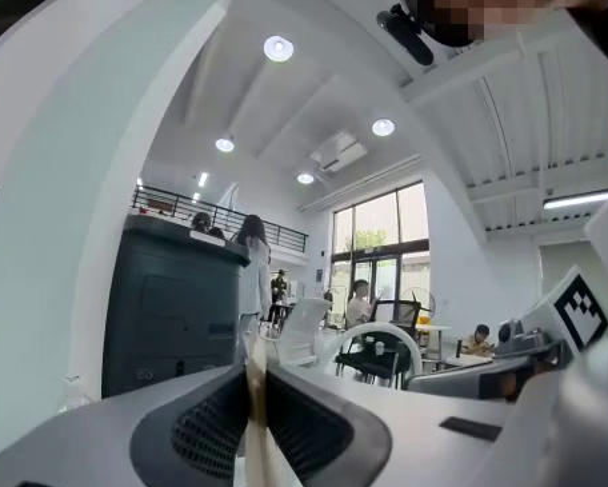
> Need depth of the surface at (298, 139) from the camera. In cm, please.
about 563.4 centimeters
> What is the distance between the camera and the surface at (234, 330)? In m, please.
about 0.680 meters
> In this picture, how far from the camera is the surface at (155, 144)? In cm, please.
about 454.4 centimeters
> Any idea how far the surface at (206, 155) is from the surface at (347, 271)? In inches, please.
about 224.0 inches
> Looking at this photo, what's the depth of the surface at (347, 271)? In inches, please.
about 257.0 inches
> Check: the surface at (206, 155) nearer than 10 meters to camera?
yes
